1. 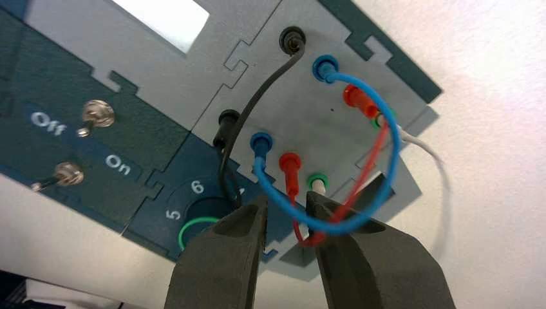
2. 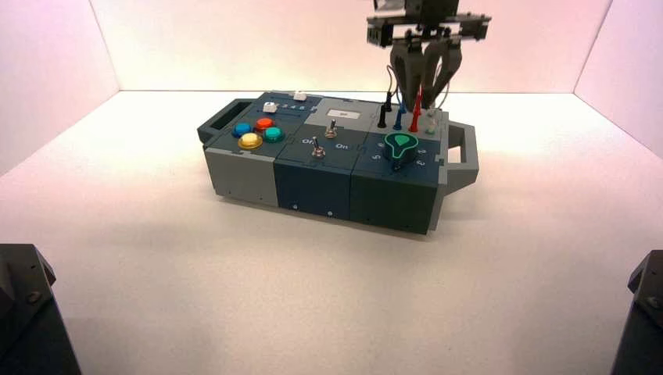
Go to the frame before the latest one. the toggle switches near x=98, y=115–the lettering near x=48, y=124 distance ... 3.6 centimeters
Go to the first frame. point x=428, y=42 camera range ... 21.7 centimeters
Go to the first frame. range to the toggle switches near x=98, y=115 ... 15.8 centimeters
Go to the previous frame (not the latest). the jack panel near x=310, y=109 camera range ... 15.7 centimeters
